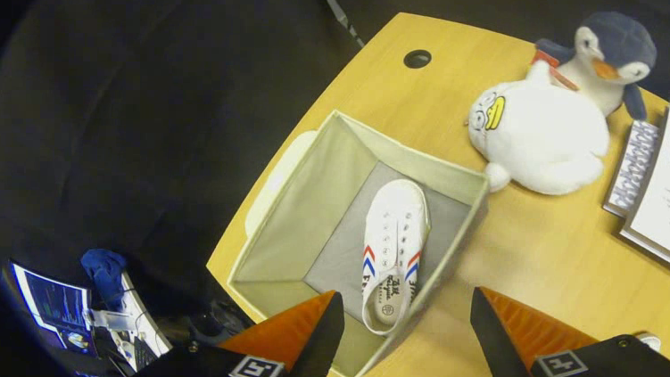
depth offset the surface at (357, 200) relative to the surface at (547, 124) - 0.203 m
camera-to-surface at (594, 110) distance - 0.236 m
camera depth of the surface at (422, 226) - 0.376 m
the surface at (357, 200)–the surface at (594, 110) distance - 0.375 m
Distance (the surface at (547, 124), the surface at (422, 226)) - 0.221 m
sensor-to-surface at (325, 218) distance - 0.423 m
